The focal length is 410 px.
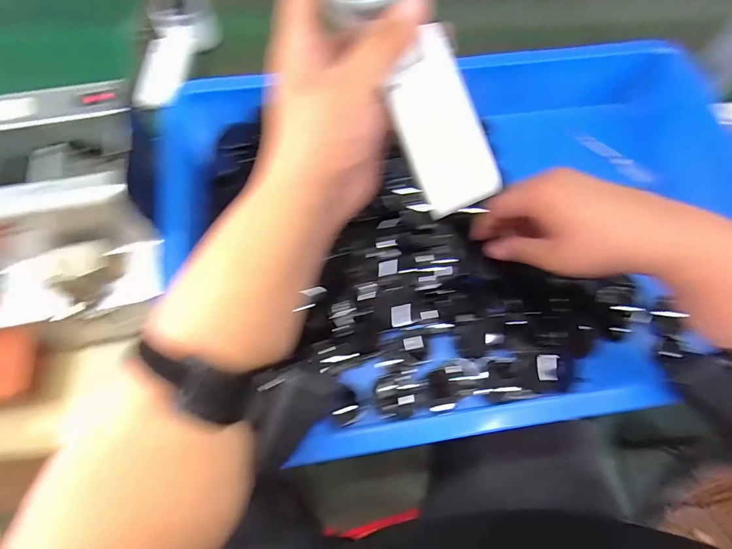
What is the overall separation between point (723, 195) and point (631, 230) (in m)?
0.212

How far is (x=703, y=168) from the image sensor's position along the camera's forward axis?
44.3 centimetres

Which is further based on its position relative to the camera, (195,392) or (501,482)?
(501,482)

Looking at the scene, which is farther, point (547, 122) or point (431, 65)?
point (547, 122)

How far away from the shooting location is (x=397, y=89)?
0.230 m

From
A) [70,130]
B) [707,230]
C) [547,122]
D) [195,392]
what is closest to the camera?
[195,392]

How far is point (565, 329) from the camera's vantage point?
394 millimetres

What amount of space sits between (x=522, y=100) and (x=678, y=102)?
0.195m

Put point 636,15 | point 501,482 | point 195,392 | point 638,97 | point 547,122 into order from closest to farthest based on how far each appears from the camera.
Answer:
point 195,392
point 501,482
point 638,97
point 547,122
point 636,15

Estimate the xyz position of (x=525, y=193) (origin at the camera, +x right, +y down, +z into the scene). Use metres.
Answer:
(0.136, -0.069, 0.350)

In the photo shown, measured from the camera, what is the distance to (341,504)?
3.135ft

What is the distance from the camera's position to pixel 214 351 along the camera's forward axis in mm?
222

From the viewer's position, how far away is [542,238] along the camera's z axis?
34.6 cm

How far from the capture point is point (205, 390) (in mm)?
225

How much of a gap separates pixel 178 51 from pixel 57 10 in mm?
253

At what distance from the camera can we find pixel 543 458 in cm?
45.2

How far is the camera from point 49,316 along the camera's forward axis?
0.330 metres

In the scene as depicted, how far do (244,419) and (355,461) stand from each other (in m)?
0.841

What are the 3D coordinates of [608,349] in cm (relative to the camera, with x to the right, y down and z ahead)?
(22.7, 7.0, 38.3)

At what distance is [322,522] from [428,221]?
83.0cm

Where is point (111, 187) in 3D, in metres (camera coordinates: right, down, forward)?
(-0.186, -0.063, 0.298)

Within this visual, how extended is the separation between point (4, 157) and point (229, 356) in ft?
0.972

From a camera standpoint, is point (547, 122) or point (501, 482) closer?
point (501, 482)
